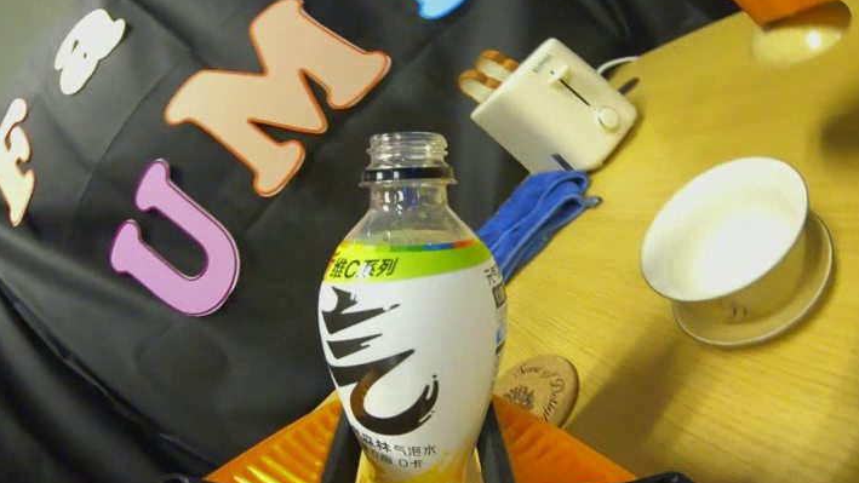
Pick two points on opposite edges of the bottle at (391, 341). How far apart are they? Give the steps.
Actual span ≈ 5.0 cm
Edge pixels: (321, 341), (503, 341)
Span in the image = 503 − 321 = 182 px
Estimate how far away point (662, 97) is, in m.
0.404
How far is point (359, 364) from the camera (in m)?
0.095
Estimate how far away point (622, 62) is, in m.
0.645
